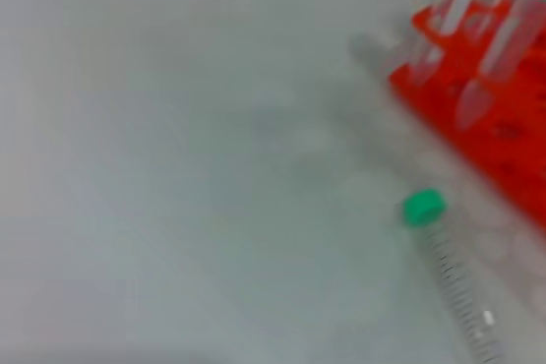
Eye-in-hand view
For the round green cap @ (423, 208), the width is 0.8 inches.
The distance between the lens and the round green cap @ (423, 208) is 11.5 inches.
